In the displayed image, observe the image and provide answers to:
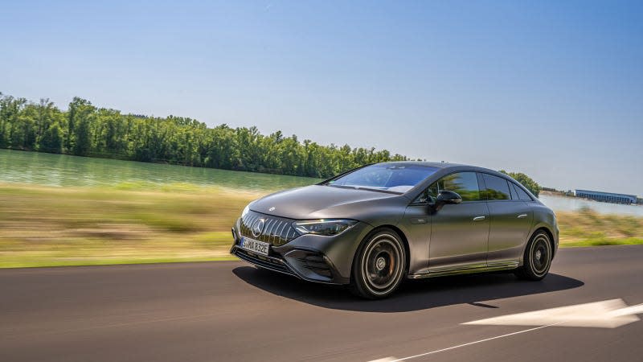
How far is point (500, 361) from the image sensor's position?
4.32 metres

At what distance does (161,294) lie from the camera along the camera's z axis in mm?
5551

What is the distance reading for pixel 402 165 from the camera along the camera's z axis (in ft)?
23.8

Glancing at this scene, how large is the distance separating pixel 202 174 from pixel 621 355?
7584 centimetres

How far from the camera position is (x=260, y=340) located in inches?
170

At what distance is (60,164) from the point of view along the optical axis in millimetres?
64812

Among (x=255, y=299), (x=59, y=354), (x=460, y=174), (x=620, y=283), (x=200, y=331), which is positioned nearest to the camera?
(x=59, y=354)

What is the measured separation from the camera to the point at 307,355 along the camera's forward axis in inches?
161

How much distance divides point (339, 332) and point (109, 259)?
411 centimetres

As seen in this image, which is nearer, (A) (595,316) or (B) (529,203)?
(A) (595,316)

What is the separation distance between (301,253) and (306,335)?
3.63 feet

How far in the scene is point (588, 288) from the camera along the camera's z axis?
7.93 metres

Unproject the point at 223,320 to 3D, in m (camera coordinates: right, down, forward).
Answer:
(-0.82, 1.16, 4.80)

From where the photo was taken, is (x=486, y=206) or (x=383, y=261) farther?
(x=486, y=206)

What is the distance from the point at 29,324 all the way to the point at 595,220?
21.9 metres

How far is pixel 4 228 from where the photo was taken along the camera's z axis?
26.8ft

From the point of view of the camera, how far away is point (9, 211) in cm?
866

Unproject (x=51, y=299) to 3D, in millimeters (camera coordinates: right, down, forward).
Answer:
(-2372, 1040, 5062)

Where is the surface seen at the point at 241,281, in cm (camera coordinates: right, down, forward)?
(-89, 111, 640)

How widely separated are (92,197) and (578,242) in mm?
13024

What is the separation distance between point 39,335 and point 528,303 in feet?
16.3

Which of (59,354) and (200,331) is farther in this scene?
(200,331)

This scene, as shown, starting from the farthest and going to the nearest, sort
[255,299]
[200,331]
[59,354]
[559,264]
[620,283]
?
[559,264], [620,283], [255,299], [200,331], [59,354]
